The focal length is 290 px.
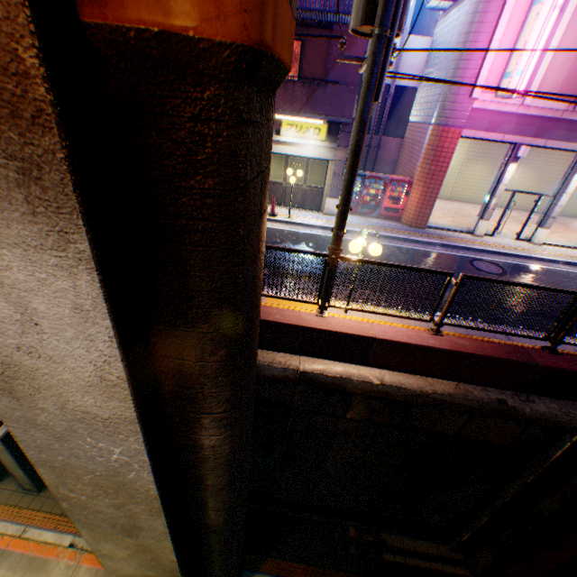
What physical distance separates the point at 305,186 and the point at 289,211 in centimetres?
188

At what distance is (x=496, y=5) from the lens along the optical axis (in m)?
10.3

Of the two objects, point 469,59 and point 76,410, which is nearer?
point 76,410

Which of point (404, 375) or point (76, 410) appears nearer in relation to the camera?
point (76, 410)

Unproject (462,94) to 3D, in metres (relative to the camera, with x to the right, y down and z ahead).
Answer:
(7.07, -7.88, 11.70)

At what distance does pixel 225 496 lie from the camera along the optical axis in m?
4.23

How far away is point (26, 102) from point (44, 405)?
260 centimetres

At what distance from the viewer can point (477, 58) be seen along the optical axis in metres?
11.1

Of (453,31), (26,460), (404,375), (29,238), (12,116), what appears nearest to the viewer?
(12,116)

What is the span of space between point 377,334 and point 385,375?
88 centimetres

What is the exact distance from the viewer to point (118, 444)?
2.92 m

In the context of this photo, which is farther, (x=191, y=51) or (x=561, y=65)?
(x=561, y=65)

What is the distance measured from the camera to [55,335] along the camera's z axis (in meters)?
2.17

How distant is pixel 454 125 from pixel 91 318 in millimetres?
15061

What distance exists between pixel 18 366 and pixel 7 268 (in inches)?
41.5

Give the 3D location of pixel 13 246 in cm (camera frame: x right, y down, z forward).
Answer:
(-171, -26, 179)

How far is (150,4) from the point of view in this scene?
4.48ft

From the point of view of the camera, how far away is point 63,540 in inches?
309

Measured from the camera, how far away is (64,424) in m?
2.83

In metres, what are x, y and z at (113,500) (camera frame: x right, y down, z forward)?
(-2.23, 2.70, 3.67)

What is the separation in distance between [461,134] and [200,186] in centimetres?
1454

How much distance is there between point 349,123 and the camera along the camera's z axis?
1197 centimetres

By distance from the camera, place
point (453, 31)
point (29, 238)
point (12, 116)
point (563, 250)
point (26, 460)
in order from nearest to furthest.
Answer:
point (12, 116) < point (29, 238) < point (26, 460) < point (453, 31) < point (563, 250)
